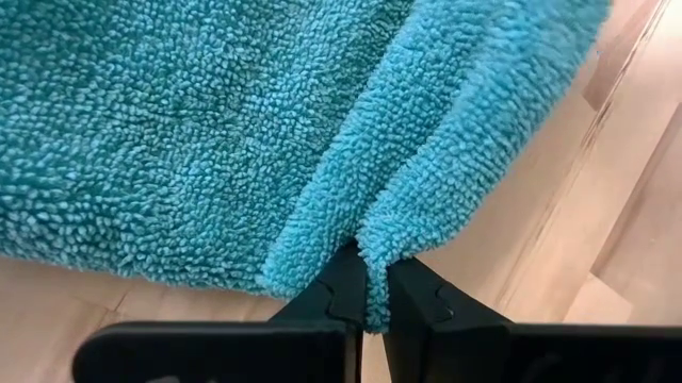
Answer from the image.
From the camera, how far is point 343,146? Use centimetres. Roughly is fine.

10 centimetres

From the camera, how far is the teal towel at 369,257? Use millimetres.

89 millimetres

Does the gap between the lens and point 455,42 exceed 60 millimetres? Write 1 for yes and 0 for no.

1

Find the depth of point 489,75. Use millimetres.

93 millimetres

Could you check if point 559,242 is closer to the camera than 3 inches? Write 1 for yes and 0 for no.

0

